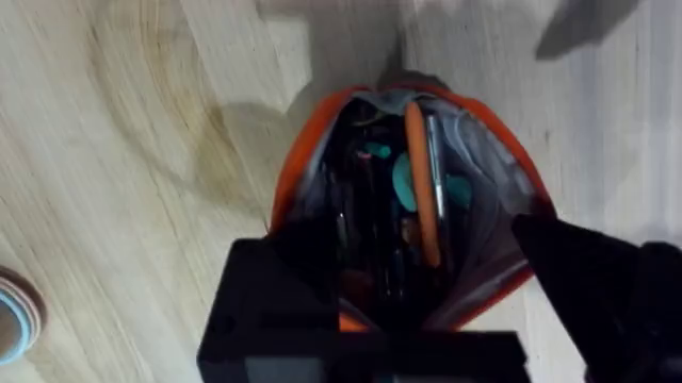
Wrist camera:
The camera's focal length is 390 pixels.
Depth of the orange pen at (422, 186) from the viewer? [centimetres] about 23.0 centimetres
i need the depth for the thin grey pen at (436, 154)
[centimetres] about 23.0 centimetres
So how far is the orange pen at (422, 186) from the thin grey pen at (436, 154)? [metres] about 0.021 metres
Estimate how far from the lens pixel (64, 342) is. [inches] about 12.5 inches
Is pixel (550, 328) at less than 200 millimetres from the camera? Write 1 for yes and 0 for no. 0
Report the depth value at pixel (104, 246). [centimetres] about 28.8 centimetres
